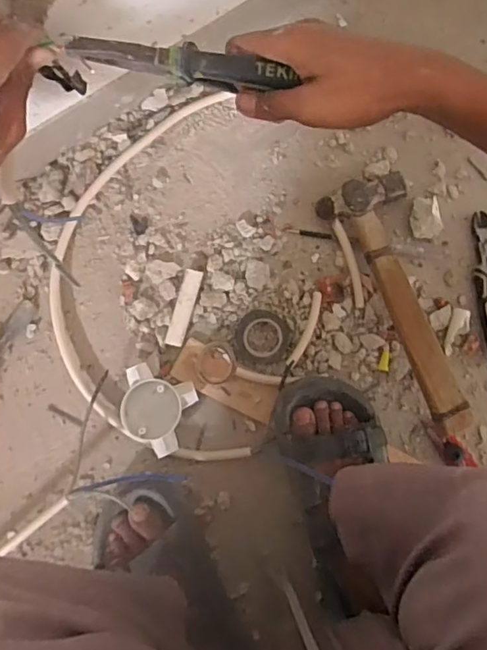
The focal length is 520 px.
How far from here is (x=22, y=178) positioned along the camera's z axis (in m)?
0.584

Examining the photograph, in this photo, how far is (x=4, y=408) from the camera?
0.613 meters

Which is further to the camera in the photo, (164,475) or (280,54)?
(164,475)

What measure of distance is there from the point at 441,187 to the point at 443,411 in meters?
0.273

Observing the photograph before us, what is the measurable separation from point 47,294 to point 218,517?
0.317 meters

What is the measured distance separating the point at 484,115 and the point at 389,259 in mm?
300

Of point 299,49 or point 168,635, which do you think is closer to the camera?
point 299,49

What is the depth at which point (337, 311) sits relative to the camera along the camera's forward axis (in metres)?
0.625

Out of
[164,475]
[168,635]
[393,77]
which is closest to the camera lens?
[393,77]

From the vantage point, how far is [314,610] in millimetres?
629

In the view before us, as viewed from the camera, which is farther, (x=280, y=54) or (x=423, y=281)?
(x=423, y=281)

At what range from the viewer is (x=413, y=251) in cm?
62.9

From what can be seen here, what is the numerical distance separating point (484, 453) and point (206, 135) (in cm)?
51.2

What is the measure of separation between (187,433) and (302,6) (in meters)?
0.538

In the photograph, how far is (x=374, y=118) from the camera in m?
0.317

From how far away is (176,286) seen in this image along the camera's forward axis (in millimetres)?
610

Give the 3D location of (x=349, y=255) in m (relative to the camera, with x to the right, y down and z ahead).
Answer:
(0.128, -0.085, 0.614)

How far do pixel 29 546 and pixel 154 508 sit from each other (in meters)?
0.146

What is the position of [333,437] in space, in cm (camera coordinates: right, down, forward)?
(10.0, 11.9, 58.9)

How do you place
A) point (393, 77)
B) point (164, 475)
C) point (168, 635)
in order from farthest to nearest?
point (164, 475) > point (168, 635) > point (393, 77)

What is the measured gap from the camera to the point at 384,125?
621 mm

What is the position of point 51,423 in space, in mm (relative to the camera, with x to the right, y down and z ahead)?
(-211, 104, 616)

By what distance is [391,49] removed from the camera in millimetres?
305
